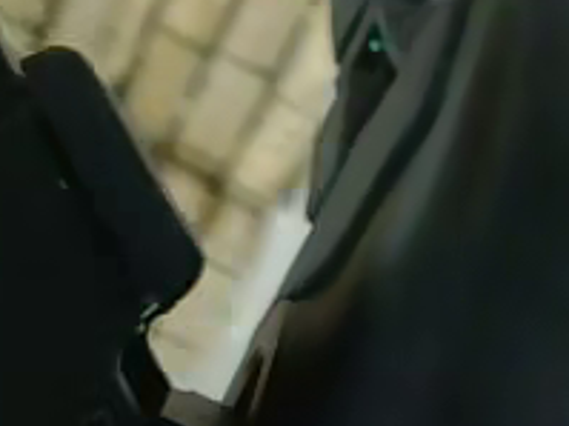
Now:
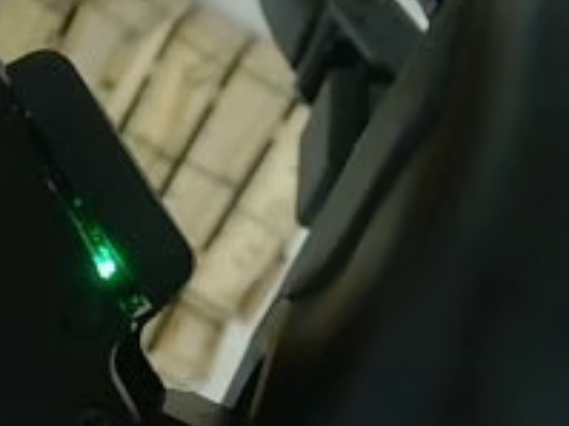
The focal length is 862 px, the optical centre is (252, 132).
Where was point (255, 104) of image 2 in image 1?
out of view
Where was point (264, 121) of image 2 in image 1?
[295, 4]
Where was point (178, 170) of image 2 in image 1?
[209, 60]
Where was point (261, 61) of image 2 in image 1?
out of view
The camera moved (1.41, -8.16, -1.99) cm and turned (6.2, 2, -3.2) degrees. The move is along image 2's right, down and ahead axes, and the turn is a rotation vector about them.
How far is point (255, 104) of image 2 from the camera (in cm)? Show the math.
In image 1: out of view, so can't triangulate
Depth by eye ≈ 355.1 cm
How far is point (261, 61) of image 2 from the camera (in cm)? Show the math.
In image 1: out of view, so can't triangulate
Depth by eye ≈ 362.5 cm
